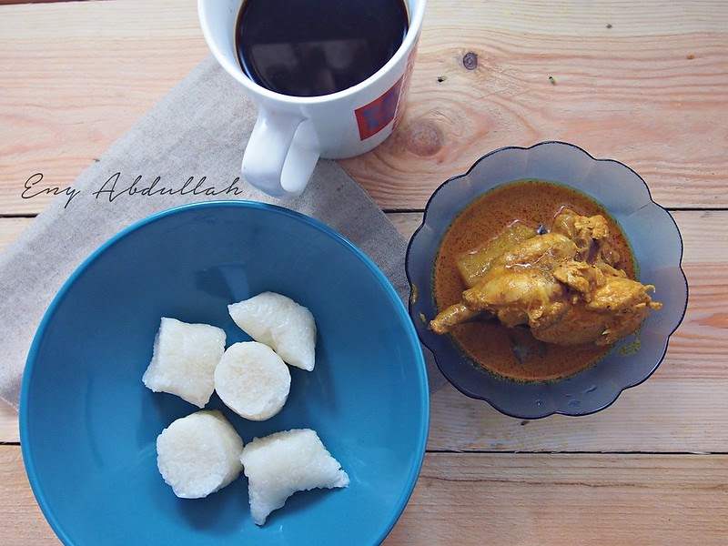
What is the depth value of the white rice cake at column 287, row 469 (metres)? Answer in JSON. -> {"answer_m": 0.464}
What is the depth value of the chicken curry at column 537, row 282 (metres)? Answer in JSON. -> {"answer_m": 0.449}
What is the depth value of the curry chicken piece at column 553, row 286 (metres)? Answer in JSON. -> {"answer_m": 0.449}
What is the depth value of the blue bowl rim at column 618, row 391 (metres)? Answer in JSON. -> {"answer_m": 0.485}
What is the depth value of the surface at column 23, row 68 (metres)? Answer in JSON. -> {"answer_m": 0.524}
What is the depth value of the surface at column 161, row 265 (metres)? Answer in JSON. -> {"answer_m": 0.484}
